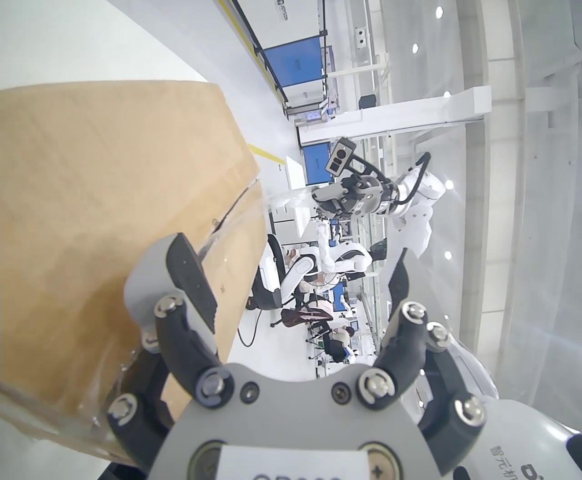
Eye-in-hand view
### Tell me the distance from the camera to the spot at 209,335. Reply in plain English.
The depth is 0.08 meters.

### How far is the spot at 419,116 from me, looking through this camera? Reply in plain English.
The spot at 419,116 sits about 4.50 meters away.

### I'd like the distance from the camera to the spot at 361,122. Reply in plain English.
Around 4.96 meters.

### how much further is the spot at 341,337 than the spot at 88,104 from the cam
Reply in plain English.
Around 4.38 meters deeper.

### Compute the depth of the spot at 160,429 in camera coordinates. Reply in plain English.
Roughly 0.06 meters.

### The spot at 520,134 from the spot at 160,429, distance? Reply in plain English.
Approximately 5.57 meters.

### If you stretched a string from the spot at 209,335 straight to the spot at 361,122, how long would it be? Reply in plain English.
It's about 5.81 meters.

